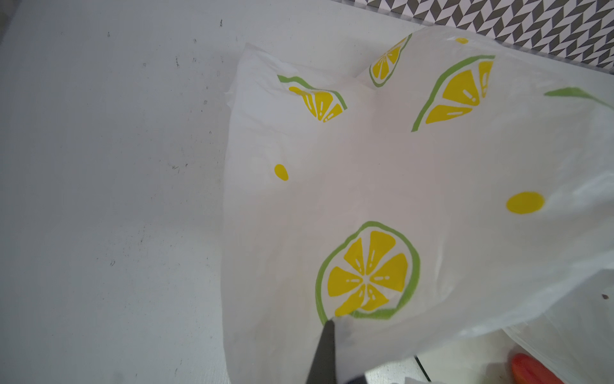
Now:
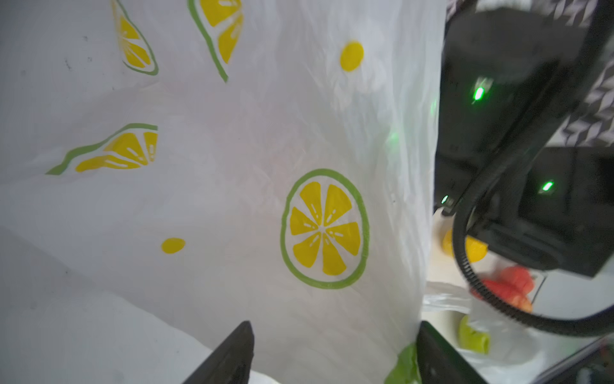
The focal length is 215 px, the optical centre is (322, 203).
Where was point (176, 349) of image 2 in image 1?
[204, 335]
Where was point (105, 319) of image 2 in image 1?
[153, 289]
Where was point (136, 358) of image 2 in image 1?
[170, 332]
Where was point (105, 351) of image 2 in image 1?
[148, 318]
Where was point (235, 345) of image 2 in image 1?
on the gripper
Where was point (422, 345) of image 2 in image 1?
on the gripper
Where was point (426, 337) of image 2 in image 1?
on the gripper
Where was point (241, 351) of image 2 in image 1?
on the gripper
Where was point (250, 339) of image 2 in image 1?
on the gripper
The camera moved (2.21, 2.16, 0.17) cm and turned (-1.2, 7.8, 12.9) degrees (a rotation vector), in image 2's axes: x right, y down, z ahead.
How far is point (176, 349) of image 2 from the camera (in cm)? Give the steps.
In image 1: (204, 335)
Lens distortion: small, but non-square pixels can throw off triangulation
Estimated depth ≈ 22.5 cm
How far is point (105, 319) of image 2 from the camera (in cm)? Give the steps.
In image 1: (153, 289)
Lens distortion: small, but non-square pixels can throw off triangulation
Estimated depth ≈ 21.5 cm
